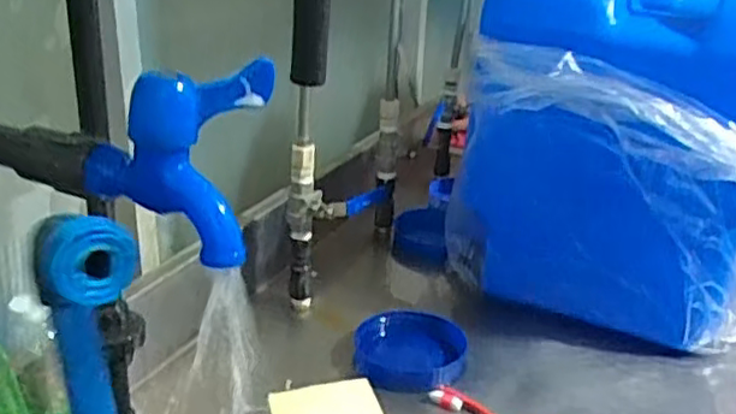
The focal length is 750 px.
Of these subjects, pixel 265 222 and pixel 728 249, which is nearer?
pixel 728 249

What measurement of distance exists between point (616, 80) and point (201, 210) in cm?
55.1

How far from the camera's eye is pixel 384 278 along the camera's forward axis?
108.8cm

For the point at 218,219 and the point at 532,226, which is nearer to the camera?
the point at 218,219

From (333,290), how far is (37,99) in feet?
1.549

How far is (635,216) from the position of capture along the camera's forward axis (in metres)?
0.807

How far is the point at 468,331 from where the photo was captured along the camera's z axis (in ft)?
2.827

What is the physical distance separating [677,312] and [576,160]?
0.680ft

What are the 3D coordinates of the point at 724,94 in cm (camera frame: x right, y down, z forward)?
(35.1, -11.0, 74.1)

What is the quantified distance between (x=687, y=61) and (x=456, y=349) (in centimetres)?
37.8

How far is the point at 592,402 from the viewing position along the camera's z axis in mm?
774

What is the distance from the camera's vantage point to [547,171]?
83.5 cm

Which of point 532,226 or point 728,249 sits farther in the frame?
point 532,226

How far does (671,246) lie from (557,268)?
0.131m

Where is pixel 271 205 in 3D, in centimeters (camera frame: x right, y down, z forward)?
(-11.7, -0.2, 90.4)

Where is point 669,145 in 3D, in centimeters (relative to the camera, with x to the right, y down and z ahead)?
(30.1, -6.2, 75.1)

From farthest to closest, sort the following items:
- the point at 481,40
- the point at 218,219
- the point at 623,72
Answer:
the point at 481,40
the point at 623,72
the point at 218,219

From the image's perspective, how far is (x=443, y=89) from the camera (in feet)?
4.218

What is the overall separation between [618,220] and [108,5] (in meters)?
0.590

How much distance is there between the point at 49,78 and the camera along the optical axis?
0.776 metres

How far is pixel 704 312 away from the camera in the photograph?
82.9 centimetres

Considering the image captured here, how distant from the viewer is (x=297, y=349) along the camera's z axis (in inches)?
32.16

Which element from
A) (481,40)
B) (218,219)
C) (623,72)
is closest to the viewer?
(218,219)
